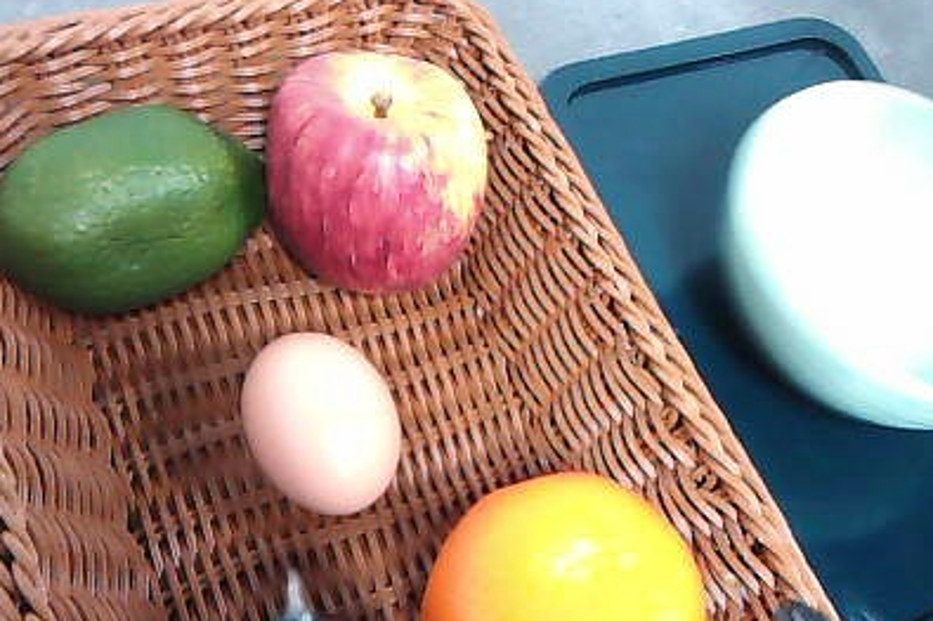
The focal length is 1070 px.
Trimming one side off the image so that the egg located at (320, 407) is cut out, which side goes, the right or left?
left

Which side of the image centre has room free of the egg located at (320, 407), left or right?
right

Suppose the apple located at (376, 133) is dragged straight away from the green fruit located at (131, 204). Which way does it move in the camera's view, right or left?
right

If a plate must go to the right of both the green fruit located at (131, 204) and the apple in the image, which one must it go beside, the green fruit located at (131, 204) or the apple?
the apple

